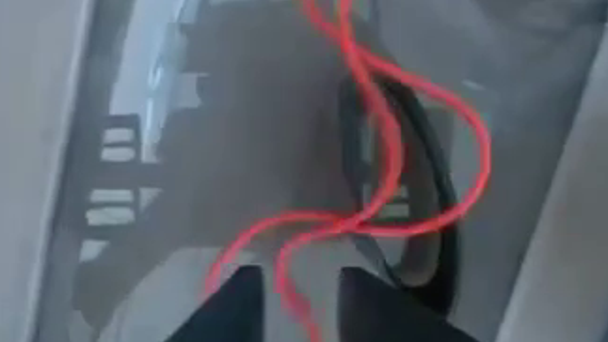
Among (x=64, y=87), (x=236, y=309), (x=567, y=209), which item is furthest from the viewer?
(x=567, y=209)

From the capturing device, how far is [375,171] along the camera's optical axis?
0.15 m

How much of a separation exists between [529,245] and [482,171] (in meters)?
0.02

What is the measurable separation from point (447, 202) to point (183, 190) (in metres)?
0.07

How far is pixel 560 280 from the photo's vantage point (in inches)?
6.51

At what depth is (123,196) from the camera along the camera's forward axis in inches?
5.81

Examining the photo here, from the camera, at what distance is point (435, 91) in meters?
0.15

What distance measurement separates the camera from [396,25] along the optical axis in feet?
0.49

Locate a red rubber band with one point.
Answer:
[383, 87]

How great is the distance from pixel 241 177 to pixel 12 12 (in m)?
0.07

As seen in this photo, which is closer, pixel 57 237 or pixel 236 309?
pixel 236 309

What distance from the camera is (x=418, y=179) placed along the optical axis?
15.5 cm

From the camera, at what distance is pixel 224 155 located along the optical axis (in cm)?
14.9

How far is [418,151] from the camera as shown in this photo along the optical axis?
0.15 meters

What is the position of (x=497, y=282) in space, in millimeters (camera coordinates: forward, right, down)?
(163, 49, 29)

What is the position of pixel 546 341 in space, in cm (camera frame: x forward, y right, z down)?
(16.8, 6.3, 4.5)

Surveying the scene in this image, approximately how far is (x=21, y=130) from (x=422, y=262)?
0.342 feet

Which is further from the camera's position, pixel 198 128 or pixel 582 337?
pixel 582 337
